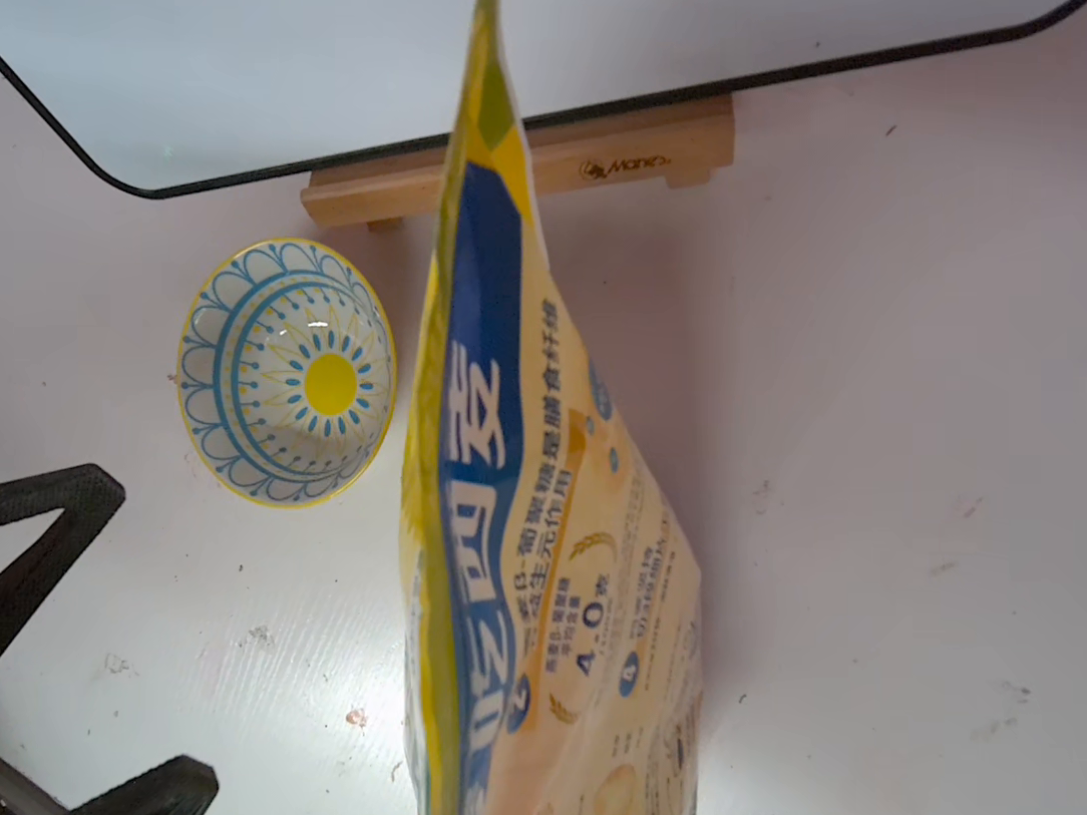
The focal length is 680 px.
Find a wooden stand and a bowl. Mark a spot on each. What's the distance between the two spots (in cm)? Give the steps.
Wooden stand: pixel (672, 141), depth: about 27.1 cm
Bowl: pixel (285, 342), depth: about 37.2 cm
Offset in the image plane: about 19.3 cm
Depth offset = 37.2 - 27.1 = 10.1 cm
Total distance = sqrt(offset in the image plane^2 + depth offset^2) = sqrt(19.3^2 + 10.1^2) = 21.8 cm
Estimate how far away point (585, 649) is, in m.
0.14
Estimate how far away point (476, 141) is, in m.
0.09
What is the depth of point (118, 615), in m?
0.43
